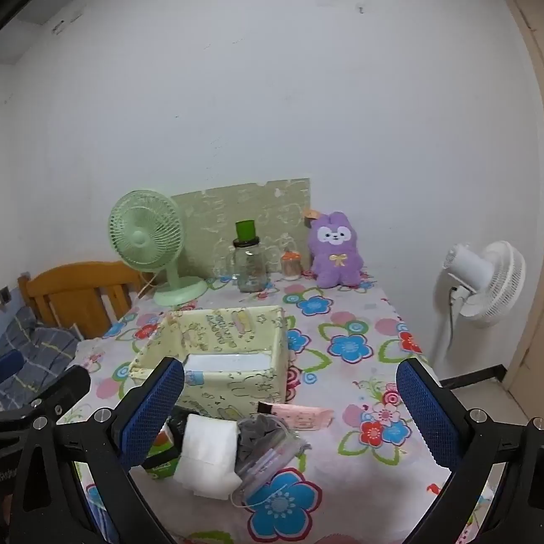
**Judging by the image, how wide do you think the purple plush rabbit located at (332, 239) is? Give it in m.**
0.121 m

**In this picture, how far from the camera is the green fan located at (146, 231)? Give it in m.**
0.536 m

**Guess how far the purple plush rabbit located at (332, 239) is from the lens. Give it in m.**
0.673 m

